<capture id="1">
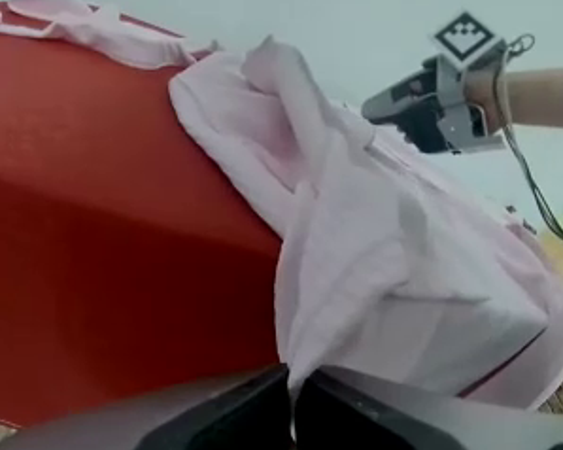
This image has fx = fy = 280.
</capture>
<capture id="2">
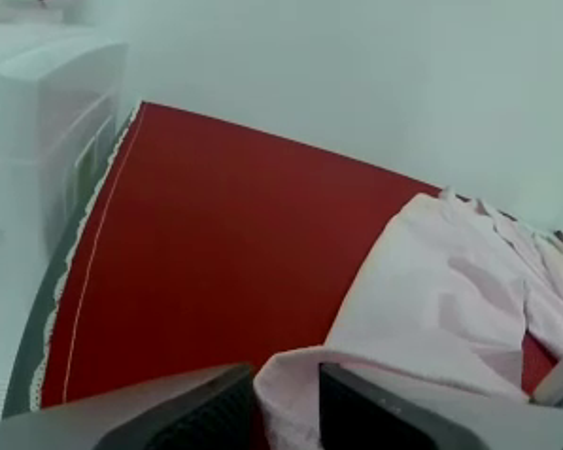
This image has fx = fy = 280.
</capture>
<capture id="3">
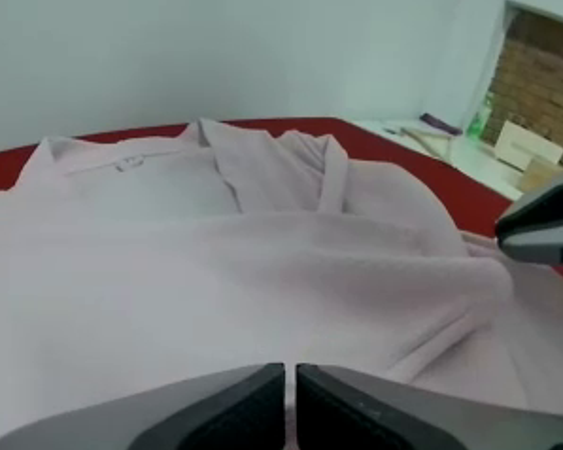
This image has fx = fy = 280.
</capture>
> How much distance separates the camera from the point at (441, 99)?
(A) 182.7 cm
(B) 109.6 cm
B
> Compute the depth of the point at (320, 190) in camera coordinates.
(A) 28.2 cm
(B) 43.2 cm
A
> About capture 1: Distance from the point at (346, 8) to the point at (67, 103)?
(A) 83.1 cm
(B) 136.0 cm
A
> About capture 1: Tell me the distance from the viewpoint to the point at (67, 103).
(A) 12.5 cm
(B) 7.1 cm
A
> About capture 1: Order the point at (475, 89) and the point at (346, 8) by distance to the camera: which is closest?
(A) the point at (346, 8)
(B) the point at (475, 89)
B
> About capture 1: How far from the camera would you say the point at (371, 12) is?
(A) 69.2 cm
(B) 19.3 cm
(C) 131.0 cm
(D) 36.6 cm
A
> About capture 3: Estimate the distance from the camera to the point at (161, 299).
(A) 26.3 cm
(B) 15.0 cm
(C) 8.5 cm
B
